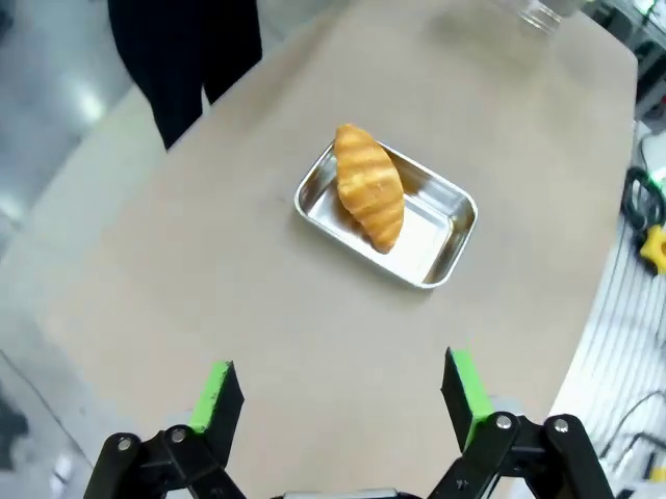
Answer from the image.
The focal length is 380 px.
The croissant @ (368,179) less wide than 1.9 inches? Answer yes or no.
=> No
